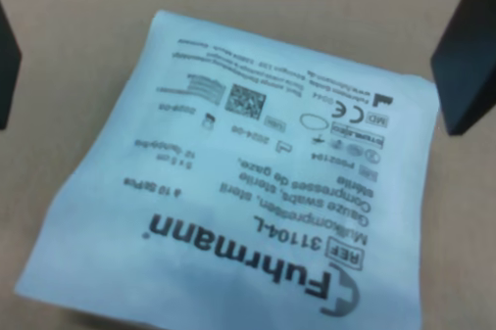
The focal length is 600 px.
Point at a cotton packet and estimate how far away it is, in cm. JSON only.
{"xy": [238, 211], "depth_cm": 11.9}
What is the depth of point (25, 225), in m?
0.142
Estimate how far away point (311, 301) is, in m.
0.110
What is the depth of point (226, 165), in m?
0.125
